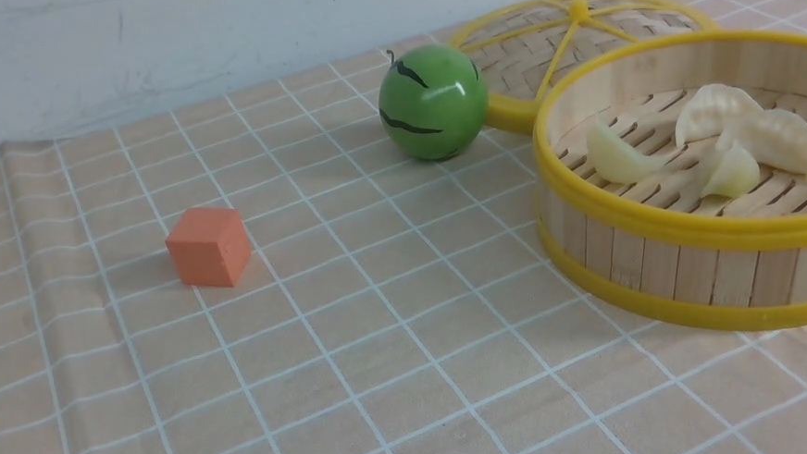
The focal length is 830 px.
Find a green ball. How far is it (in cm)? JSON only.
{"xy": [434, 94], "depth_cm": 55.7}
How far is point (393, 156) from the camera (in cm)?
61.6
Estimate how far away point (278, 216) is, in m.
0.578
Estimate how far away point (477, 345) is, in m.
0.456
